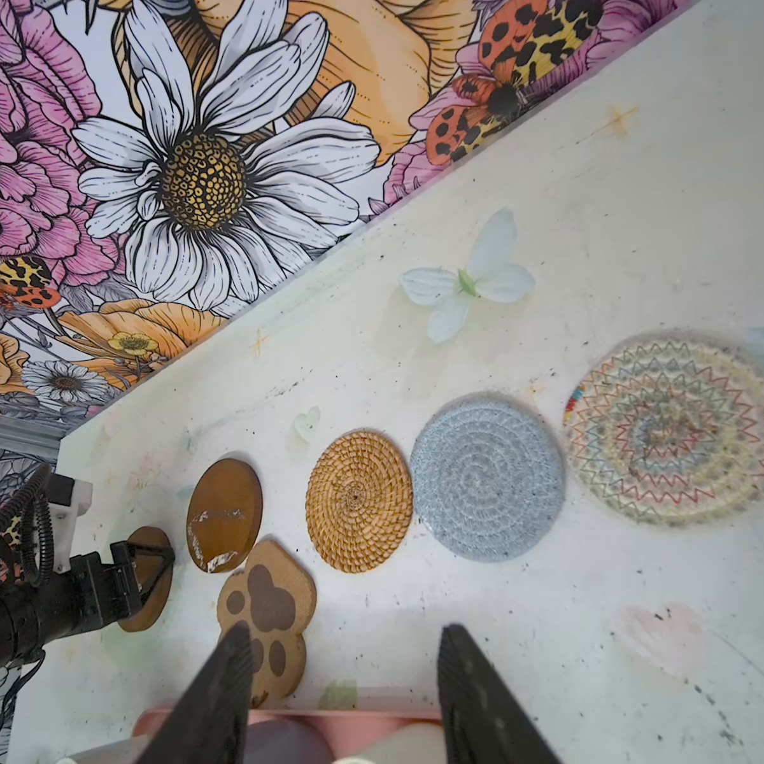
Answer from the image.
1. Give the horizontal offset in the image from the fingertips to the cream stitched coaster at (677, 428).
18.9 centimetres to the right
2. what's the forward distance to the cream stitched coaster at (677, 428) from the fingertips along the gripper's axis
about 14.4 centimetres
